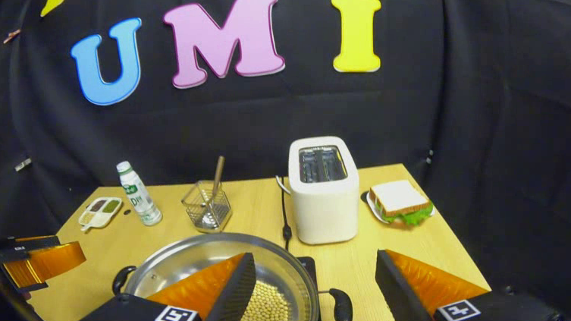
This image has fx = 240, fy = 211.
> I need the sandwich at the pot at pixel column 194, row 253. Do I move it left or right in the picture?
left
> Robot gripper fingers open to 270 millimeters: is the white toaster narrow enough to fit between them? (yes/no)
yes
> Where is the white toaster vertically in the frame compared to the pot at pixel column 194, row 253, up or down?
up
